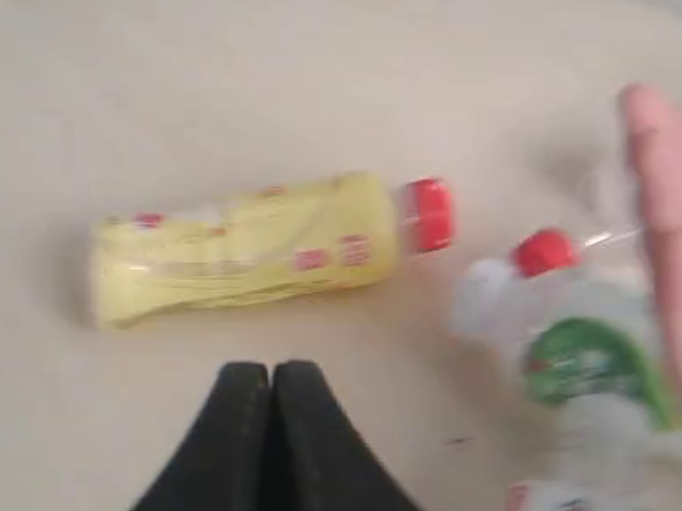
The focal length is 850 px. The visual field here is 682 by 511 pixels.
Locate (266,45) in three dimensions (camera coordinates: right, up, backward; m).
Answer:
(-0.062, 0.177, -0.704)

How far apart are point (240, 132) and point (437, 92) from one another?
0.153m

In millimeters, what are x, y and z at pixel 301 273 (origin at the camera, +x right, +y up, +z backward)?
(-21, -10, -459)

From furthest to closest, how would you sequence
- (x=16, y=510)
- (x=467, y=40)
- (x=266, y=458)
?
(x=467, y=40) > (x=16, y=510) > (x=266, y=458)

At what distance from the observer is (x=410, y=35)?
706 millimetres

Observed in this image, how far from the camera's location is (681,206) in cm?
27.9

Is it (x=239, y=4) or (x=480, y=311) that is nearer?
(x=480, y=311)

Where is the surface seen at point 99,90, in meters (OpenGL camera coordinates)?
(-0.194, 0.132, -0.663)

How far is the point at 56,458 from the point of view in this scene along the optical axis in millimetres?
422

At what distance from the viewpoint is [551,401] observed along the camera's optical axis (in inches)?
16.16

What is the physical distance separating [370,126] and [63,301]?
9.93 inches

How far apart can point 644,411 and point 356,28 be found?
42.6cm

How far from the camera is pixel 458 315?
464 mm

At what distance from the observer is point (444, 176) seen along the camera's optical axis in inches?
22.67

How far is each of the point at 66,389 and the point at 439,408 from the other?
0.196 meters

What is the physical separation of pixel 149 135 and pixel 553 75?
309 mm

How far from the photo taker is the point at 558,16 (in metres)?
0.717

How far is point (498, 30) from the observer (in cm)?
70.8

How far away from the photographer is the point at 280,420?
10.0cm

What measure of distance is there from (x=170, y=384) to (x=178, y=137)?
8.86 inches

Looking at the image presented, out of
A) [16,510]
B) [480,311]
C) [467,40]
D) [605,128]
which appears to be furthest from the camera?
[467,40]

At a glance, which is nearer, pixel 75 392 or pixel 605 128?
pixel 75 392

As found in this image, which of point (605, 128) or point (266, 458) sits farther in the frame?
point (605, 128)
